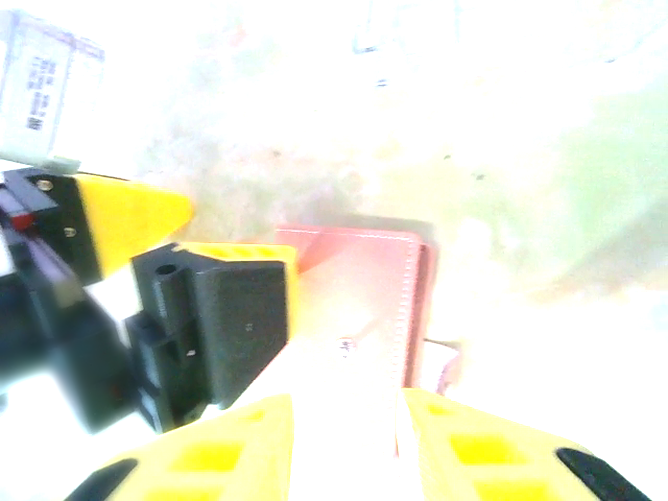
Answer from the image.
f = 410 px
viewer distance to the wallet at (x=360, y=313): 17.9 cm
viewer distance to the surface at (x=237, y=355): 14.0 cm
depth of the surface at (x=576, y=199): 15.1 cm
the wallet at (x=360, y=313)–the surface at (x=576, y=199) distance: 9.6 cm
